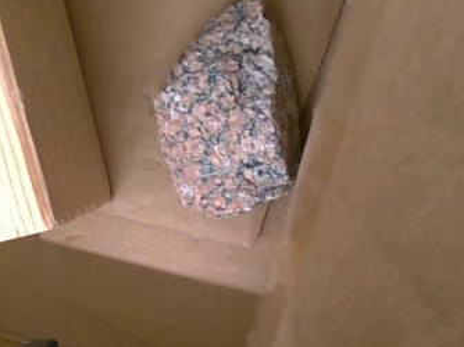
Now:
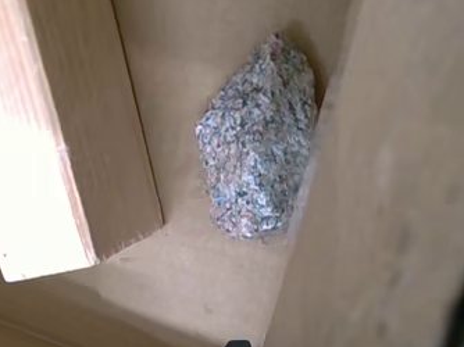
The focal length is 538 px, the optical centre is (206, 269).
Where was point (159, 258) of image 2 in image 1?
[106, 234]
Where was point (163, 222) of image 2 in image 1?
[110, 196]
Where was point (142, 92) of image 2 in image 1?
[88, 51]
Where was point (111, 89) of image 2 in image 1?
[59, 42]
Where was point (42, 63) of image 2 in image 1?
out of view
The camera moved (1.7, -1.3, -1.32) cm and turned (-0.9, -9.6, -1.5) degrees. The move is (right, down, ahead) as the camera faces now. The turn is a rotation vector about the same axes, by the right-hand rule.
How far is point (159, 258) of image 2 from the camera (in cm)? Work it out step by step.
Same point in image 1: (106, 234)
Lens distortion: small
With the camera's turn undone = (106, 234) rotated by (0.9, 9.6, 1.5) degrees = (198, 225)
Disparity in x = 198 - 159 = 39 px
Pixels from centre = 198 - 206 = -8 px
Depth = (focal length * move right - pixels from centre * move ahead) / disparity = (538 * 1.7 - (-8) * (-1.32)) / 39 = (914.6 - 10.56) / 39 = 904.04 / 39 = 23.2 cm
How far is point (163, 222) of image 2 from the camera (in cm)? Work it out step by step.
Same point in image 1: (110, 196)
Lens distortion: small
With the camera's turn undone = (110, 196) rotated by (0.9, 9.6, 1.5) degrees = (203, 187)
Disparity in x = 203 - 163 = 40 px
Pixels from centre = 203 - 206 = -3 px
Depth = (focal length * move right - pixels from centre * move ahead) / disparity = (538 * 1.7 - (-3) * (-1.32)) / 40 = (914.6 - 3.96) / 40 = 910.64 / 40 = 22.8 cm
